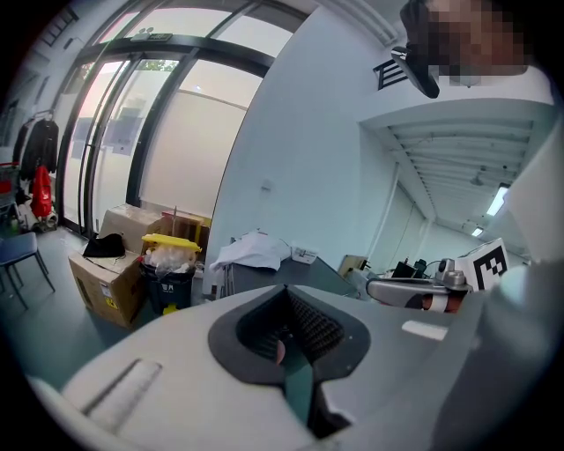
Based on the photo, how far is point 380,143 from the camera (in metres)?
1.488

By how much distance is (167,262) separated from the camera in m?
0.640

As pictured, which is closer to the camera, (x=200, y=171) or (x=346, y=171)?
(x=200, y=171)

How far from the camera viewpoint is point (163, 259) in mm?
625

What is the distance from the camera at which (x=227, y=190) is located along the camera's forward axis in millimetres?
967

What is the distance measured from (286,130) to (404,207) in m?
3.155

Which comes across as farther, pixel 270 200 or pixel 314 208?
pixel 314 208

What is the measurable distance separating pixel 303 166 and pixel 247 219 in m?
0.693

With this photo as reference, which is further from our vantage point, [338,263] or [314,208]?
[338,263]

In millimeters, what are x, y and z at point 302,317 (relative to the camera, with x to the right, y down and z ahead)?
(14, 67, 85)

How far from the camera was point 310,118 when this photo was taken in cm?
103.6

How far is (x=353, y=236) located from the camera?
167.8 centimetres

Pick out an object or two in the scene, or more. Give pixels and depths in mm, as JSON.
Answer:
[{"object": "yellow-lidded bin", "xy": [172, 262], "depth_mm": 660}]

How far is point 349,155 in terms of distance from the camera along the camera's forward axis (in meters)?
1.304

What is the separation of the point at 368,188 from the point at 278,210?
1.301 meters

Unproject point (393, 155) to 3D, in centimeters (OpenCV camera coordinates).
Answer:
(174.8, -110.9, 162.7)

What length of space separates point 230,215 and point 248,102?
3.899 feet

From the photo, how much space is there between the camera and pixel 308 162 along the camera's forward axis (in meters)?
1.151
